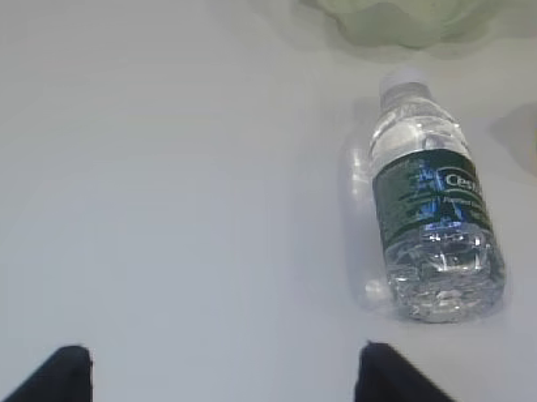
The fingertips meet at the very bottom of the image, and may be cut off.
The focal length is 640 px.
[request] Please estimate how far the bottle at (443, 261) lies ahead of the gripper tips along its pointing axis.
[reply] 19.7 centimetres.
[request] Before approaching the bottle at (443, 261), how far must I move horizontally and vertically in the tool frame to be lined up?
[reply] Right: 11.4 centimetres, down: 6.3 centimetres.
